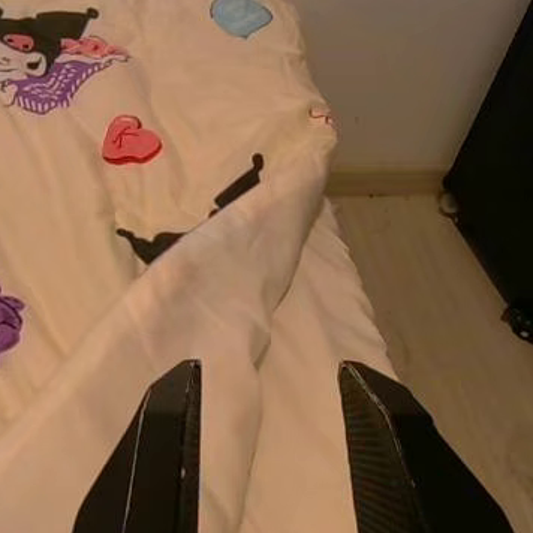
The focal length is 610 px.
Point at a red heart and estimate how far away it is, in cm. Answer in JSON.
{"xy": [129, 144], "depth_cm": 67.6}
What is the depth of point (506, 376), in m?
1.037
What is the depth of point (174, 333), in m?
0.453
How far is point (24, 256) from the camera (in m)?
0.552
